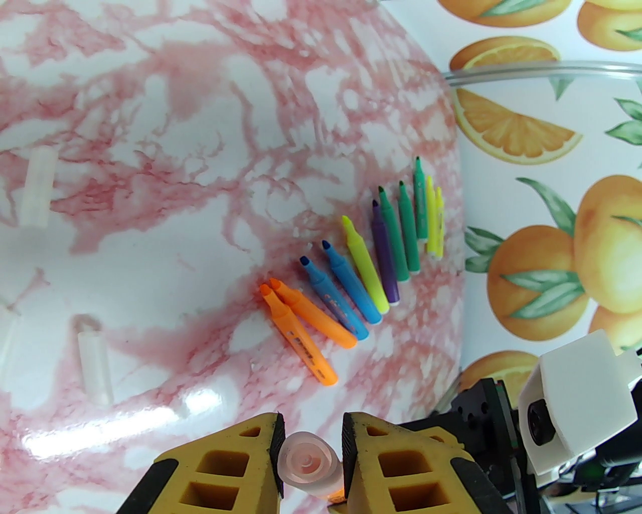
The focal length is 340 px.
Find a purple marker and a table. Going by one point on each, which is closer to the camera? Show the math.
Purple marker: at (384, 259), depth ≈ 36.1 cm
Table: at (150, 151), depth ≈ 16.4 cm
Comparison: 16.4 < 36.1
Answer: table
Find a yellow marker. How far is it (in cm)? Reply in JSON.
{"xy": [364, 270], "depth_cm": 32.4}
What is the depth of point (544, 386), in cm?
8.0
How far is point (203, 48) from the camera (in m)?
0.18
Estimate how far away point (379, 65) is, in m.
0.39
